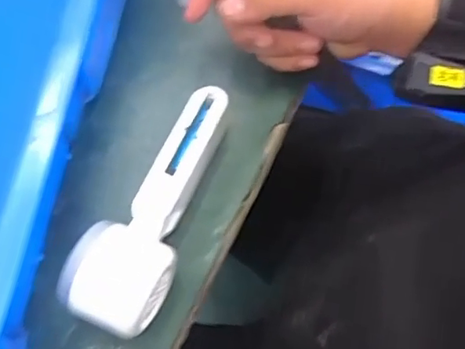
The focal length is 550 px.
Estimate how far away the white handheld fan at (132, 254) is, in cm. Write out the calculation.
Opposite edges: (213, 85), (92, 324)
Actual size ≈ 18.1 cm
Size in the image = √((213 − 92)² + (324 − 85)²) = 268 px
Distance from the camera = focal length × actual size ÷ size in the image = 550 × 18.1 ÷ 268 = 37.1 cm
